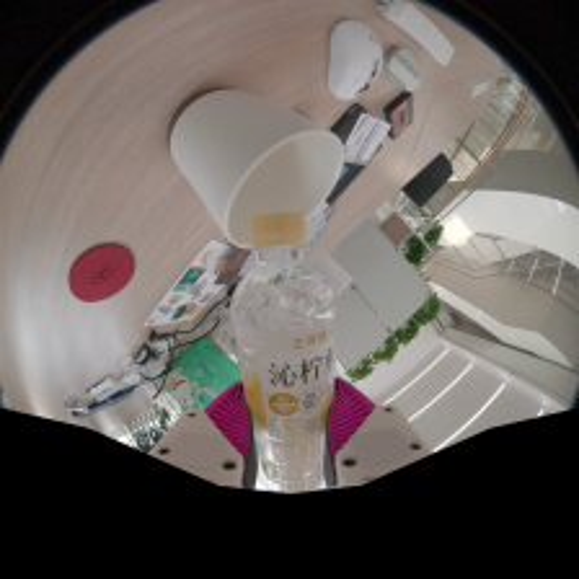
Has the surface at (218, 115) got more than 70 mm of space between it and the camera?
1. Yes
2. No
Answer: 1.
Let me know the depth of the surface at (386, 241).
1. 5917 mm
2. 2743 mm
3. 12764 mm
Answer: 2.
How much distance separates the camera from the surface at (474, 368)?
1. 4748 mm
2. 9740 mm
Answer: 1.
